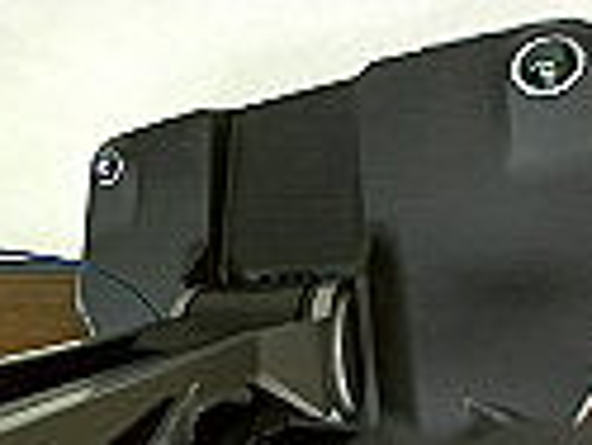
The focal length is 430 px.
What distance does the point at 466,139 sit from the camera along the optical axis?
0.418 m

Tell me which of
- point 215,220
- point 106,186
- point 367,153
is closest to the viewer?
point 367,153

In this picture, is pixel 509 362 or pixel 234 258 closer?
pixel 509 362

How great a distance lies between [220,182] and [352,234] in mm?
187

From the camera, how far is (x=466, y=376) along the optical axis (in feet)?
1.263

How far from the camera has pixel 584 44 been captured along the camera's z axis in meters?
0.390

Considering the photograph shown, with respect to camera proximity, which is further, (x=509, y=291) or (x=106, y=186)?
(x=106, y=186)

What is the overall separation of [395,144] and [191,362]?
30.6cm

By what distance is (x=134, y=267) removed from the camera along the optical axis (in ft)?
1.832

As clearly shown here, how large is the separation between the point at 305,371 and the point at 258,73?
656mm

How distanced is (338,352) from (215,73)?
70.1 centimetres

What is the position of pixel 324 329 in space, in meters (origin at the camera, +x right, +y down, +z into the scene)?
(0.022, 0.086, 0.348)

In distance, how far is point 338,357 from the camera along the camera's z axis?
13.68 inches

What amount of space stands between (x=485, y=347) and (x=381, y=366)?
0.091m

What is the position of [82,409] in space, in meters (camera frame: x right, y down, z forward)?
(-0.082, 0.072, 0.159)

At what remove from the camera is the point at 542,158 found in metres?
0.394

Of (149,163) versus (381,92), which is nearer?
(381,92)

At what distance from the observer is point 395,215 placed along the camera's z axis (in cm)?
42.7

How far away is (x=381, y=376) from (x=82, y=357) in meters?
0.261

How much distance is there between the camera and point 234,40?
850mm

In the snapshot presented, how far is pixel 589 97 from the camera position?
0.385 meters

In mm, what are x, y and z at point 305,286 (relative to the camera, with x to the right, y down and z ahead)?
(8, 57, 383)

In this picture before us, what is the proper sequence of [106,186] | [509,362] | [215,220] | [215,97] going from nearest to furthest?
[509,362] → [215,220] → [106,186] → [215,97]
